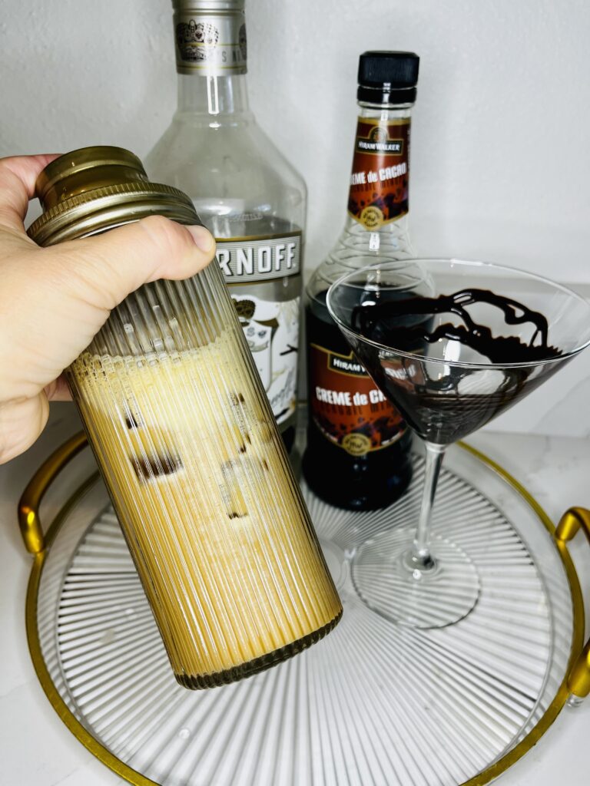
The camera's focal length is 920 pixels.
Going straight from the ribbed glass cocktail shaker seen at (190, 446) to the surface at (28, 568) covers 0.183 m.
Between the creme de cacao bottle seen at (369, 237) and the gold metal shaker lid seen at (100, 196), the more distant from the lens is the creme de cacao bottle.
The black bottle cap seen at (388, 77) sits 0.475 m from the camera.
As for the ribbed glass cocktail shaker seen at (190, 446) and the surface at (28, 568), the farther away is the surface at (28, 568).
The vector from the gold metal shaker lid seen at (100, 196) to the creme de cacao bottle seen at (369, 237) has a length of 0.209 m.
